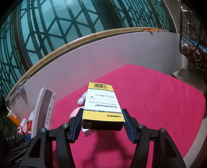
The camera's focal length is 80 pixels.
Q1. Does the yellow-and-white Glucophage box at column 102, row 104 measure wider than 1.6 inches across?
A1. yes

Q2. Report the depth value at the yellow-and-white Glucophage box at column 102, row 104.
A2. Its depth is about 11.7 centimeters.

